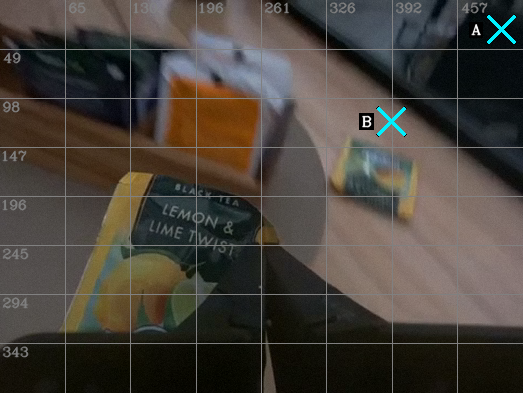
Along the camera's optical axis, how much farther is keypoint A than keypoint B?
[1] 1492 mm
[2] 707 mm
[1] 1492 mm
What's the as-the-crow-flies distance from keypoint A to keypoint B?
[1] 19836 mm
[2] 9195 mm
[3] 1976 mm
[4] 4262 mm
[3] 1976 mm
